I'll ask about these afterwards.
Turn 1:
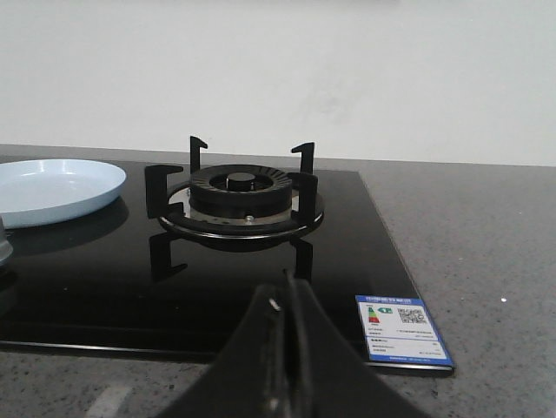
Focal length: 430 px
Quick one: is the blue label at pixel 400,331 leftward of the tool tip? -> No.
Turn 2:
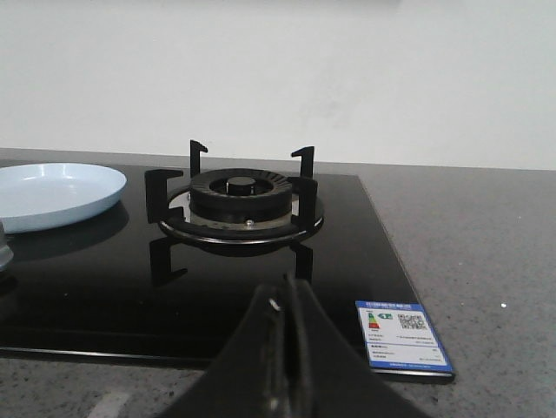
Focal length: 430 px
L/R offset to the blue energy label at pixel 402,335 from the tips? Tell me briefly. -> Close to 0.075 meters right.
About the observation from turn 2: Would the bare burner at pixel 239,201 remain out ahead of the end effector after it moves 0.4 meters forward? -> No.
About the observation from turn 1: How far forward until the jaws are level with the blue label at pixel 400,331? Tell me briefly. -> Close to 0.124 meters.
